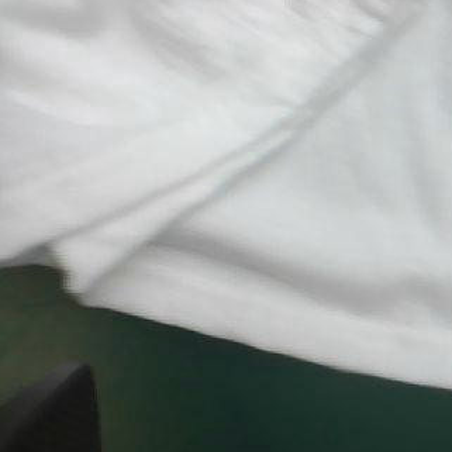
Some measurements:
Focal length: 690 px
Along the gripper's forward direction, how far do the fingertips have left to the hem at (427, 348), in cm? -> It's 11.0 centimetres.
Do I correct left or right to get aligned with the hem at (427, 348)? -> I'd say right.
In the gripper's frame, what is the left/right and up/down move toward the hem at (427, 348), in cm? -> Go 4.0 centimetres right and 5.2 centimetres down.
